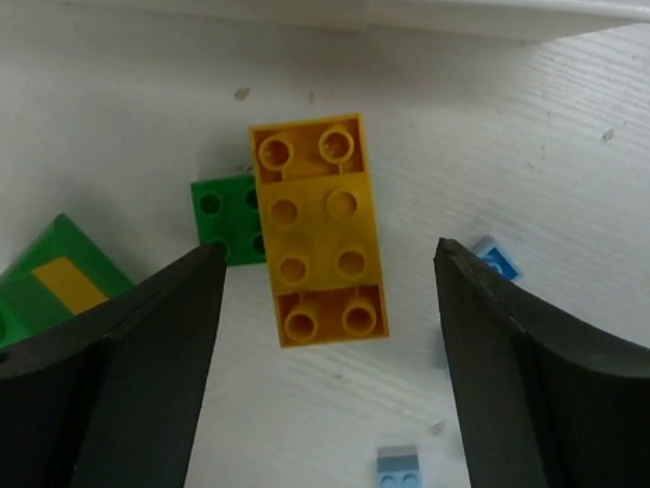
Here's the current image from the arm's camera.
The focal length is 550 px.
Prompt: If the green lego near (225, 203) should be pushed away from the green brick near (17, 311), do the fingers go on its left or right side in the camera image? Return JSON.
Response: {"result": "left"}

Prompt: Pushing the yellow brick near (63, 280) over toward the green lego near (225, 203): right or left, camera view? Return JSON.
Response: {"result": "right"}

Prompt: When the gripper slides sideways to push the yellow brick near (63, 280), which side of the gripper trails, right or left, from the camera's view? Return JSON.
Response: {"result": "right"}

